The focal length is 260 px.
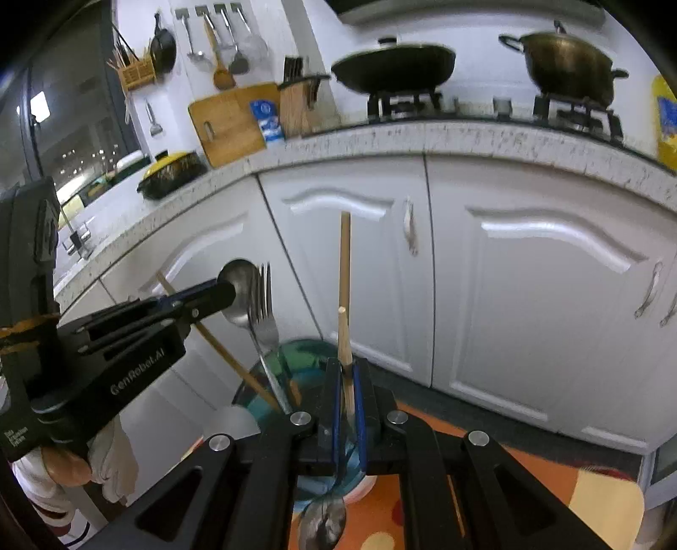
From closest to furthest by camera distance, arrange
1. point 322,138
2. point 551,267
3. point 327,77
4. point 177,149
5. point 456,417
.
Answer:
point 551,267
point 322,138
point 327,77
point 456,417
point 177,149

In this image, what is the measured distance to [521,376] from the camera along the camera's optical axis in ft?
1.54

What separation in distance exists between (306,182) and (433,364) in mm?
558

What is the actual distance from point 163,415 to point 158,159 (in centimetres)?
83.4

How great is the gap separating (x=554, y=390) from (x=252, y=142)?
1.18 metres

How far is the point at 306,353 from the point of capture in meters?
0.19

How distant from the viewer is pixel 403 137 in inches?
12.21

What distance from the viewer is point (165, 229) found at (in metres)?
0.46

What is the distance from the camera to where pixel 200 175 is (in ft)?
2.45

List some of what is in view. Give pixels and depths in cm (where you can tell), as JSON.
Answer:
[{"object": "spoon", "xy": [240, 292], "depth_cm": 17.5}, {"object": "chopstick", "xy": [344, 288]}]

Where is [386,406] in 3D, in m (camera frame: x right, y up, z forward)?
(0.017, -0.038, 0.088)

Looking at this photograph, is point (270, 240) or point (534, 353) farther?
point (270, 240)

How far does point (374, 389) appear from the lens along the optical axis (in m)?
0.10

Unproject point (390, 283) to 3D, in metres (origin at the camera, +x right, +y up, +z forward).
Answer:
(0.110, 0.037, 0.568)

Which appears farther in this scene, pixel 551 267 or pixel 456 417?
pixel 456 417

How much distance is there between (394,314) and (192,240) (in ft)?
1.70

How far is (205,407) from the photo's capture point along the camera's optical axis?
0.65 meters

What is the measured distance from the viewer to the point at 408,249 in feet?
1.55
